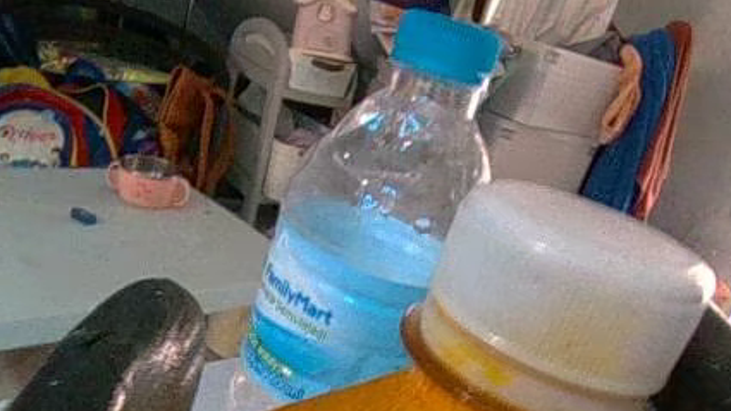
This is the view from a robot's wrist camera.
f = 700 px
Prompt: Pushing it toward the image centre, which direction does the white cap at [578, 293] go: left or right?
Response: left

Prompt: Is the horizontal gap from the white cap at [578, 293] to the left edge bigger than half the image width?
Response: yes

